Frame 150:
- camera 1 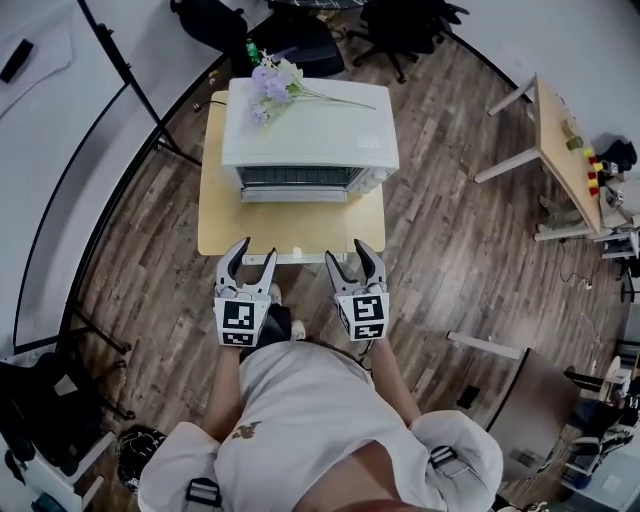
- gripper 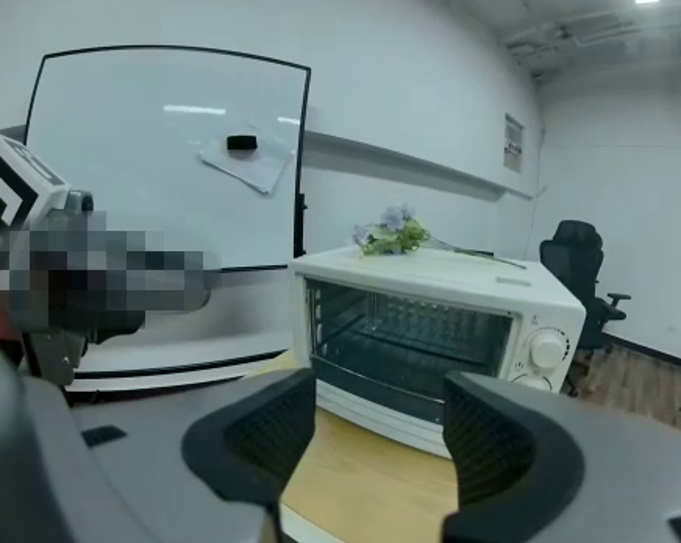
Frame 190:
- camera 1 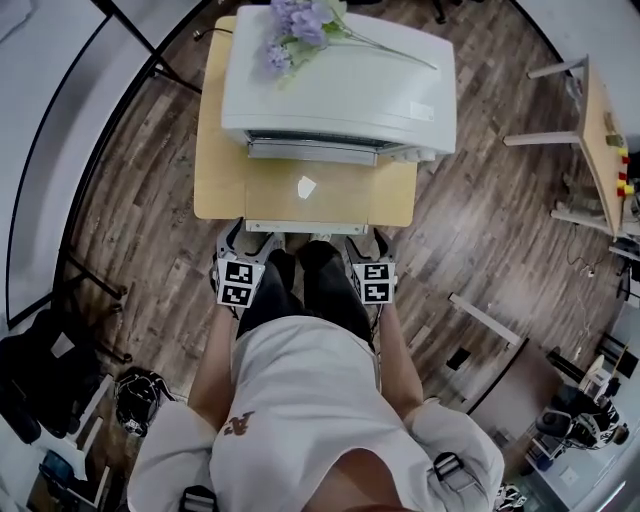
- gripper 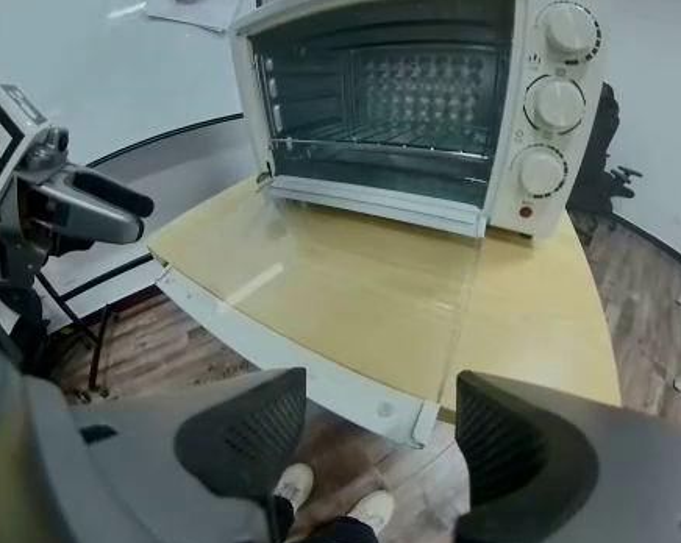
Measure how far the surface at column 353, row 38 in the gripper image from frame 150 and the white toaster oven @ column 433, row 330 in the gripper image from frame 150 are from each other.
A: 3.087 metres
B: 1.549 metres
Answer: B
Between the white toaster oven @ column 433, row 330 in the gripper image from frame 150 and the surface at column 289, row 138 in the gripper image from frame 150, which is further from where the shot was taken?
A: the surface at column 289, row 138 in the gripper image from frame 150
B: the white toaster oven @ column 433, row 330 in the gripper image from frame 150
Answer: A
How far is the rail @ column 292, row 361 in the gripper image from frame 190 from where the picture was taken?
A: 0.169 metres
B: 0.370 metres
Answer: A
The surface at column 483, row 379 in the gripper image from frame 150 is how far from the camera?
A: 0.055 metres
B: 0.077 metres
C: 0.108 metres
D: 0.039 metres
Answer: B
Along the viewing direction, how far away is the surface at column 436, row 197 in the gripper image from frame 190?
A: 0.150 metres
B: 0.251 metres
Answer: B
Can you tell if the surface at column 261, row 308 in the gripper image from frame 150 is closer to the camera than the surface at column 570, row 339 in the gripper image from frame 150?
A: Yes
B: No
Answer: B
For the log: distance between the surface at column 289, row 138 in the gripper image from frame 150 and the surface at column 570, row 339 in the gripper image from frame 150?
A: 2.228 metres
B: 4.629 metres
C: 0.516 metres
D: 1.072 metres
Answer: D
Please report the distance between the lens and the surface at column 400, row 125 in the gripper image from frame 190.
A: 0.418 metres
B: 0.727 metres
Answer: A
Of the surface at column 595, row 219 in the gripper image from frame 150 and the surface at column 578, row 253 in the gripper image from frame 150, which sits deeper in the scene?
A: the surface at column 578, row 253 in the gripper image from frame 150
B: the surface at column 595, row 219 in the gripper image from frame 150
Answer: B
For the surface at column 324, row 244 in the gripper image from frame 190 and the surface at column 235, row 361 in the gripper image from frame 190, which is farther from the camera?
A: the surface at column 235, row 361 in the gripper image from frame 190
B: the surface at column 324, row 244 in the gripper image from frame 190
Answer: A
